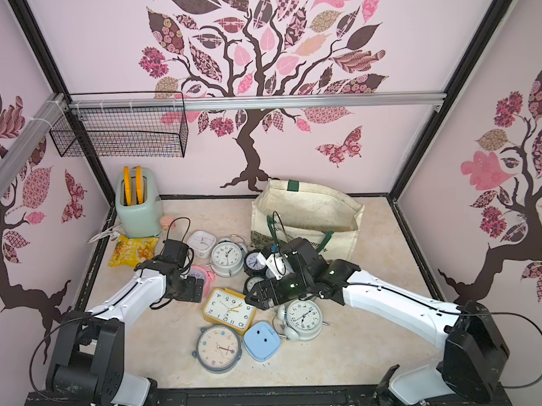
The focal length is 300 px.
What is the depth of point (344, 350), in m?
0.853
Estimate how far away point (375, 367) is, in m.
0.826
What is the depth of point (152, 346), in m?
0.853
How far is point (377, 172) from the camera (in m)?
1.228
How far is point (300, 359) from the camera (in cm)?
82.8
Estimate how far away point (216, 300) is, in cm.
91.8
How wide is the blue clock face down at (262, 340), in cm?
9.7
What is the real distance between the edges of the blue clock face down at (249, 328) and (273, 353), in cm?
9.3
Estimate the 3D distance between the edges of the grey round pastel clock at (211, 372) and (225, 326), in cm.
12.4
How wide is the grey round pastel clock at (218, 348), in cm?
12.6
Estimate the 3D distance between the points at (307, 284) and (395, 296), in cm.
17.3
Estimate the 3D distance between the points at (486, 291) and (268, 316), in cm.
60.7
